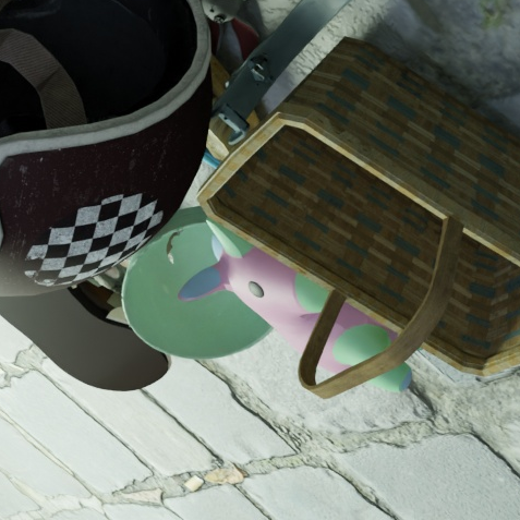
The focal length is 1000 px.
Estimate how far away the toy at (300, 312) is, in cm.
81.8
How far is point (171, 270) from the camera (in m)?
0.87
